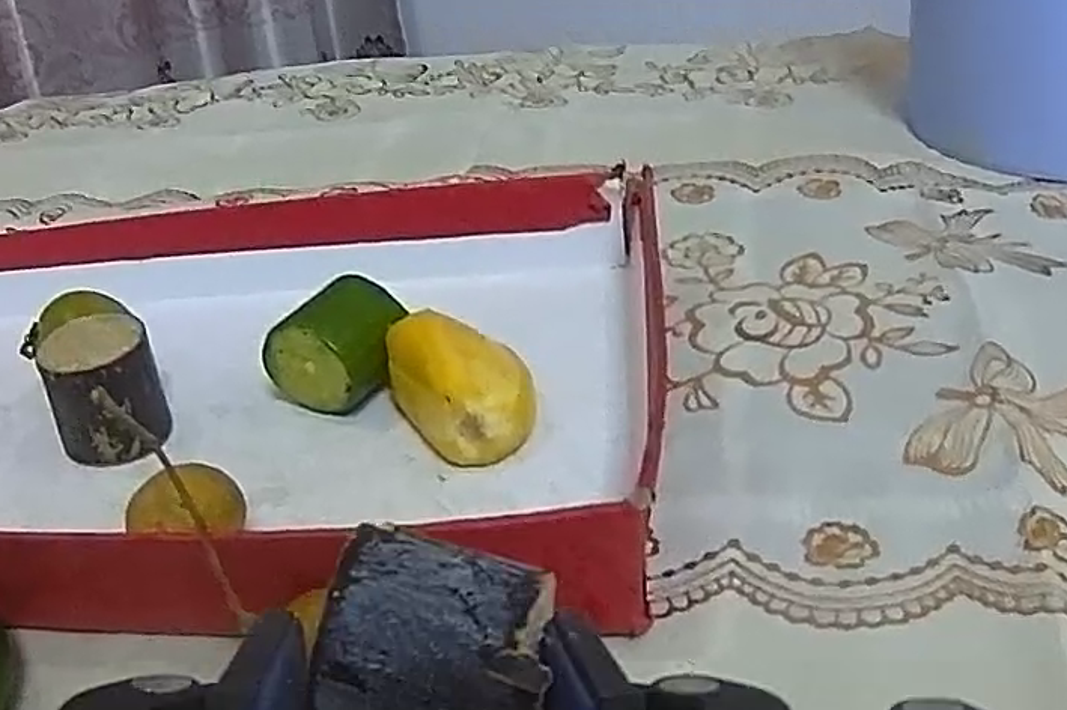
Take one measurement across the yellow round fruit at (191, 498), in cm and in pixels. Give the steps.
Actual size ≈ 2.8 cm
Opposite edges: (131, 497), (244, 499)
Size in the image = √((244 − 131)² + (499 − 497)²) = 113 px
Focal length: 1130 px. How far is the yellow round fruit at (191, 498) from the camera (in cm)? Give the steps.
Depth = focal length × actual size / size in the image = 1130 × 2.8 / 113 = 28.0 cm
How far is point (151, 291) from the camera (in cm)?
41.2
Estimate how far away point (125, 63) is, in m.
1.196
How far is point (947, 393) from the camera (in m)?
0.289
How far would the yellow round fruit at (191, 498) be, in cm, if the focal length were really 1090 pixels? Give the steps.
Depth = focal length × actual size / size in the image = 1090 × 2.8 / 113 = 27.0 cm
